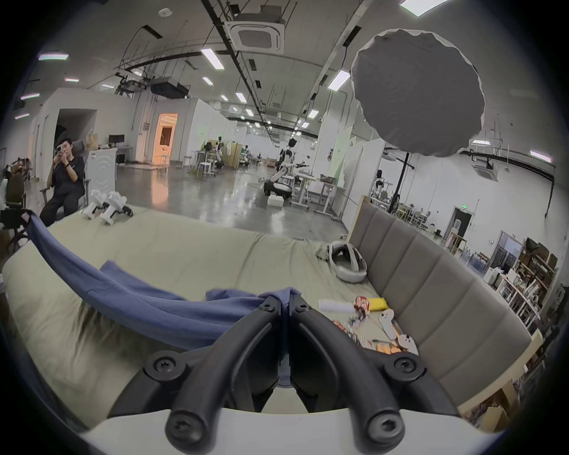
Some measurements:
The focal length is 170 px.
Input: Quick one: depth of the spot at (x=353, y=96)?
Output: About 455.5 cm
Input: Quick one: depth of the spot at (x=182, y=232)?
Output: About 80.7 cm
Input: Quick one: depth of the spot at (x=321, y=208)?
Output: About 423.3 cm
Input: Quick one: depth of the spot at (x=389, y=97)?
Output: About 65.3 cm
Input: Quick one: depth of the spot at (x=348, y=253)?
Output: About 87.3 cm
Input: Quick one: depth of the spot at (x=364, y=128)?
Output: About 578.9 cm
